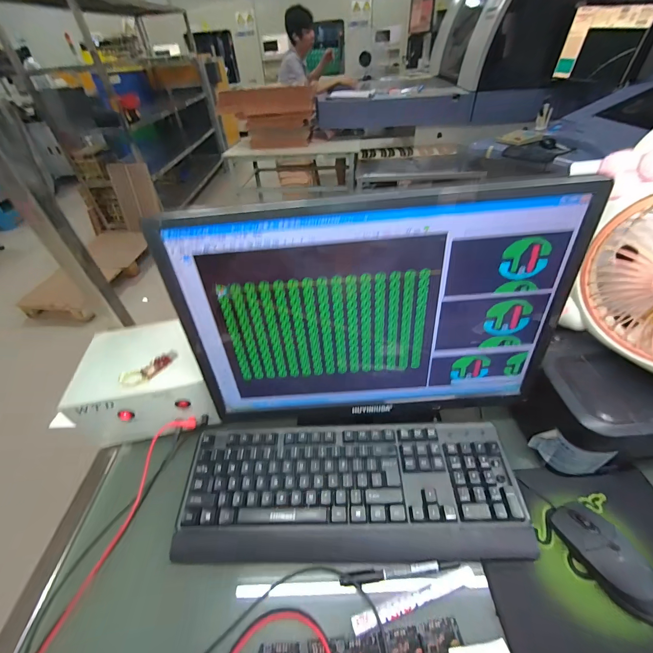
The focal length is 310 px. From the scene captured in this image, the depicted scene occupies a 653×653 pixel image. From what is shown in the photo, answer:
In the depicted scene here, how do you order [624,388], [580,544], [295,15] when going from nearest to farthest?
[580,544], [624,388], [295,15]

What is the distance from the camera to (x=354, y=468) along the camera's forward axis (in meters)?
0.415

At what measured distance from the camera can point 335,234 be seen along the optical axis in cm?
30.5

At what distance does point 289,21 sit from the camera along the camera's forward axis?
2.063 m

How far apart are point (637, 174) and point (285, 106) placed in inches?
79.39

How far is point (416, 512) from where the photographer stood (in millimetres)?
381

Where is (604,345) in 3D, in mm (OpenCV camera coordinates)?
(376, 26, 418)

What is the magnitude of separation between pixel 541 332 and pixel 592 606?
0.964 ft

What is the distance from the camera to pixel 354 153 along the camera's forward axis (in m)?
1.842

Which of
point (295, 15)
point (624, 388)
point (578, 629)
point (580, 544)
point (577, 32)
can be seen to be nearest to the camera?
point (578, 629)

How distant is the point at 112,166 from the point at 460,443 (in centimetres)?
271.5

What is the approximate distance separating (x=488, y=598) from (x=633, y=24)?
2228 millimetres

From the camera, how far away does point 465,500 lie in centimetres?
38.5

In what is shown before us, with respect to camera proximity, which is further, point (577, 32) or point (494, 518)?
point (577, 32)

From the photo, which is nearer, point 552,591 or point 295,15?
point 552,591

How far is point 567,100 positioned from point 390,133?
0.971m

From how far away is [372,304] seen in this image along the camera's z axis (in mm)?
349

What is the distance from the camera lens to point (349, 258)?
74.9cm

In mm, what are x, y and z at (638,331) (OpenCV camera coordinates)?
(373, 6, 369)

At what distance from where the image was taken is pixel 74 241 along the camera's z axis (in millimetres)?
443

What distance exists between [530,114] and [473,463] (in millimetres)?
1934

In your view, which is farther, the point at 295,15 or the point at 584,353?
the point at 295,15

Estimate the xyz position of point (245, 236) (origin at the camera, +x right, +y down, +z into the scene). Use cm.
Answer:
(-8.0, -8.9, 30.6)
